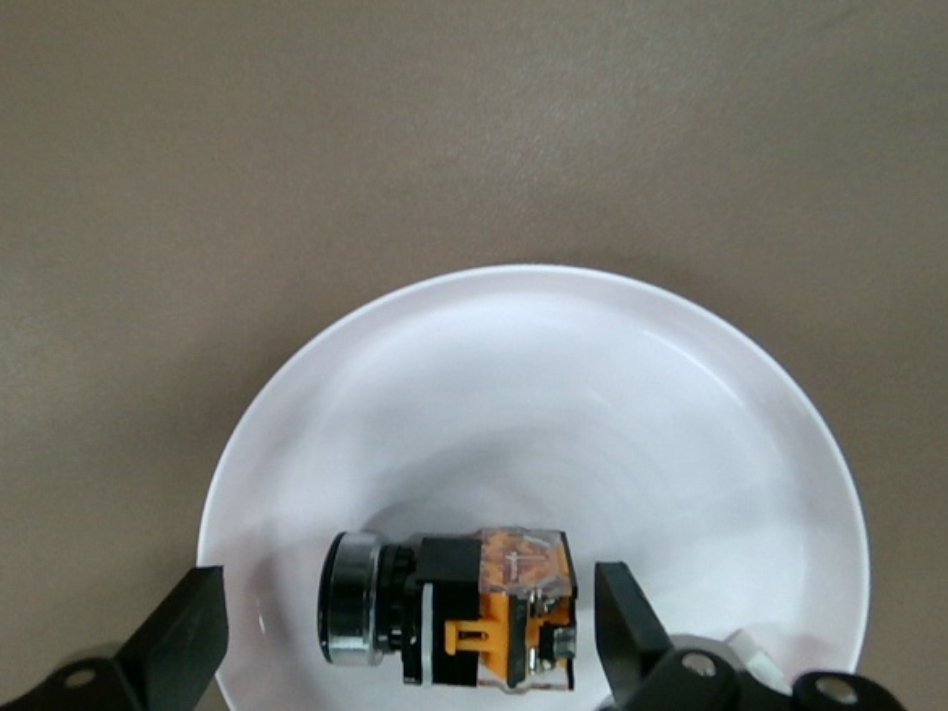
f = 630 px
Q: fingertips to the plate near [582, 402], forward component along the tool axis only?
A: About 0.7 inches.
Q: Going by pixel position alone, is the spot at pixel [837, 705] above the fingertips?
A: No.
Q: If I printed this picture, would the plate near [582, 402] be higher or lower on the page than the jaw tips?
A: Higher.
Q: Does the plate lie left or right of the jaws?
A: Right.
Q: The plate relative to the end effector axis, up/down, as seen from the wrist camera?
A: Up: 1.7 inches.
